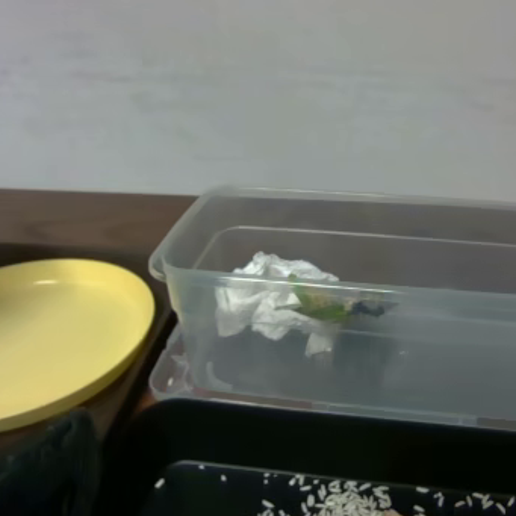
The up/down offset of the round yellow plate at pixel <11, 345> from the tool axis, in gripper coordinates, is 0.127 m down.
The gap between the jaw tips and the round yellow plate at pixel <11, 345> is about 0.351 m.
